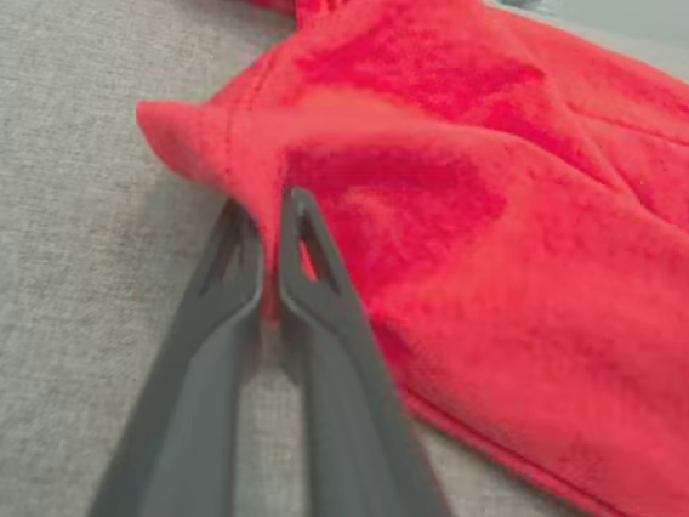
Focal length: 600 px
farther of the garment near (567, 243) and point (83, 316) = The garment near (567, 243).
point (658, 15) distance from viewpoint = 645 millimeters.
sensor-to-point (647, 191) distance = 188 millimeters.
depth reading for point (563, 254) = 154 millimeters.
point-to-point distance the garment near (567, 243)–point (148, 330) = 103 millimeters.
